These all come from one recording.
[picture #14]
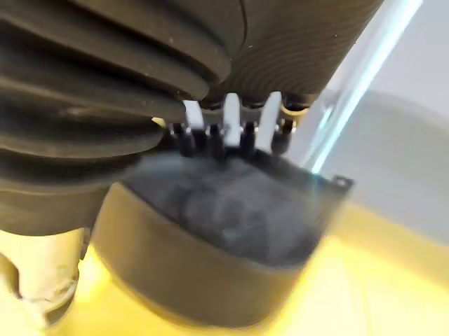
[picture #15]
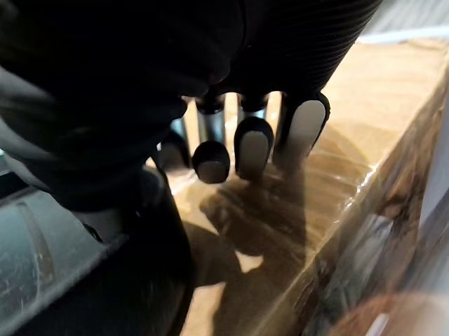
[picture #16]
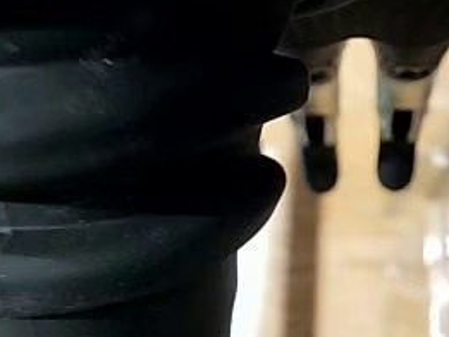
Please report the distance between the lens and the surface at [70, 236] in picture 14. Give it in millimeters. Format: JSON {"result_mm": 86}
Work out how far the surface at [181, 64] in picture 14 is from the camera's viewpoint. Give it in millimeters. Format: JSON {"result_mm": 57}
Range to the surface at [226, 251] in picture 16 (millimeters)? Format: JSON {"result_mm": 64}
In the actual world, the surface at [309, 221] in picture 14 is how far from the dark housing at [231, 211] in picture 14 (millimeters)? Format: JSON {"result_mm": 42}
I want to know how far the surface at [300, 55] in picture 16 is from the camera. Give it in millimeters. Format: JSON {"result_mm": 105}
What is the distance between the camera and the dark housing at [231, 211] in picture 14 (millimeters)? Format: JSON {"result_mm": 112}
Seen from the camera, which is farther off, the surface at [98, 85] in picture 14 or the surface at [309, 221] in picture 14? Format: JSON {"result": "surface at [309, 221] in picture 14"}
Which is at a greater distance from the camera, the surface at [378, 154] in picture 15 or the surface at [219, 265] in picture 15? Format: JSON {"result": "surface at [378, 154] in picture 15"}
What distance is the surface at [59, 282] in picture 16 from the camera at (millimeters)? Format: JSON {"result_mm": 57}
